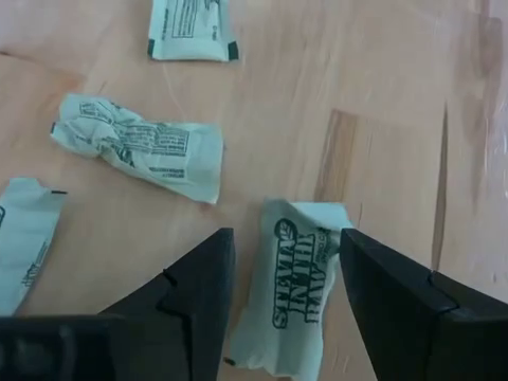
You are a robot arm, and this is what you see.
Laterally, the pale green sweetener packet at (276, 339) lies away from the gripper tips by 0.6 centimetres left.
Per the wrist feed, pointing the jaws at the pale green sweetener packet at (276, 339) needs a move down.
